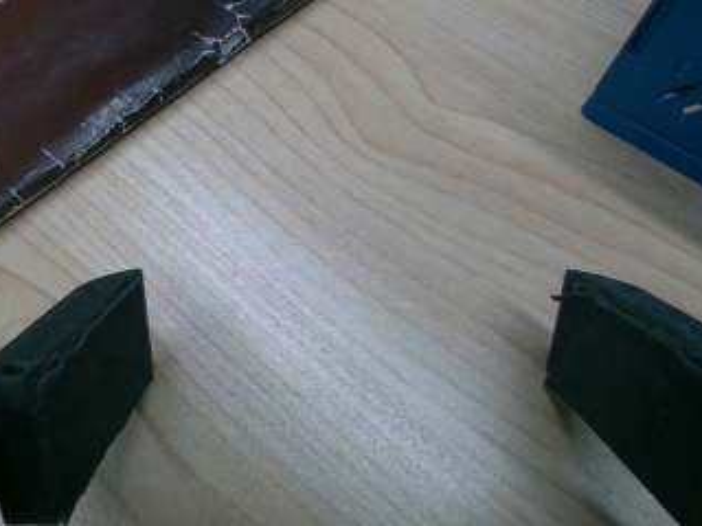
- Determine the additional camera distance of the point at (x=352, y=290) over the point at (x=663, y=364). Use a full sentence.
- The camera's distance to the point at (x=352, y=290) is greater than its distance to the point at (x=663, y=364) by 44 mm.
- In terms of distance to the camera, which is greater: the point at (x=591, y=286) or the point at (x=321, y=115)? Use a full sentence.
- For the point at (x=591, y=286) versus the point at (x=321, y=115), the deeper object is the point at (x=321, y=115).
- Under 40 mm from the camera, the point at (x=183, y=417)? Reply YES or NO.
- NO
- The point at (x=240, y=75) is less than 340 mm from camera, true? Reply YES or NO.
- YES
